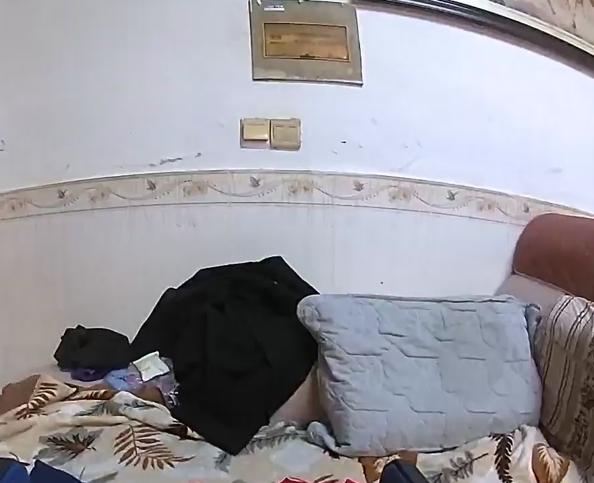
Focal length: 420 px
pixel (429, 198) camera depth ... 123.3 centimetres
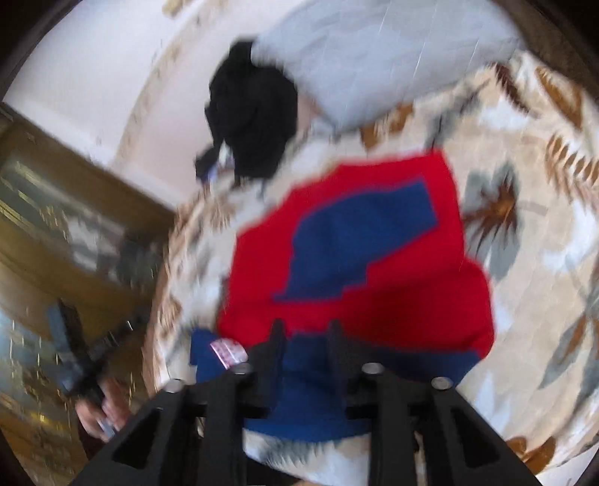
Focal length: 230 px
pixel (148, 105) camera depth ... 68.9 centimetres
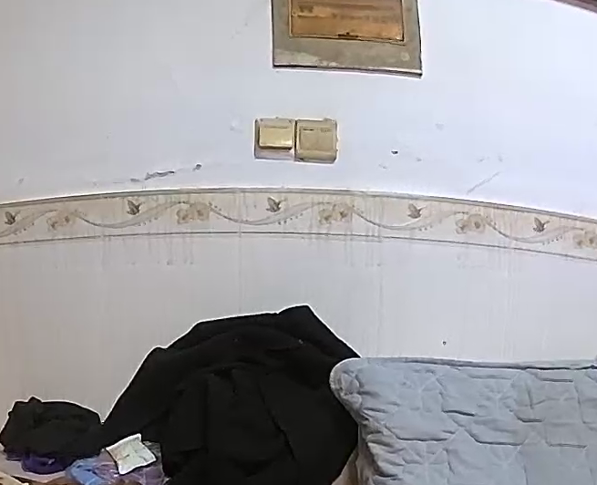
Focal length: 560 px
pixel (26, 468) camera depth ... 95.4 centimetres
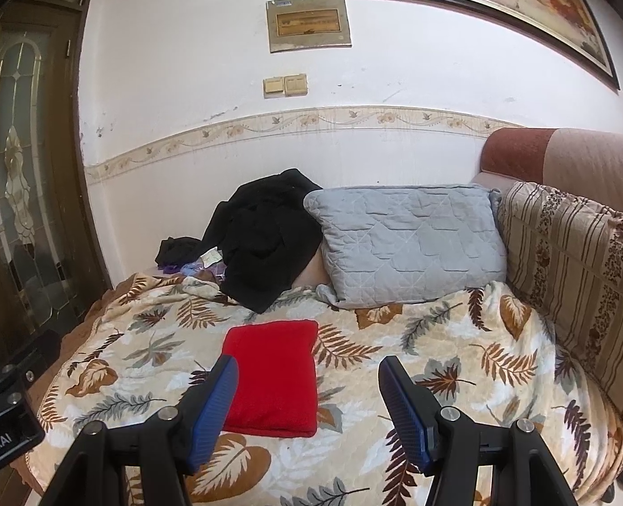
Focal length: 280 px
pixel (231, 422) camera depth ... 35.1 centimetres
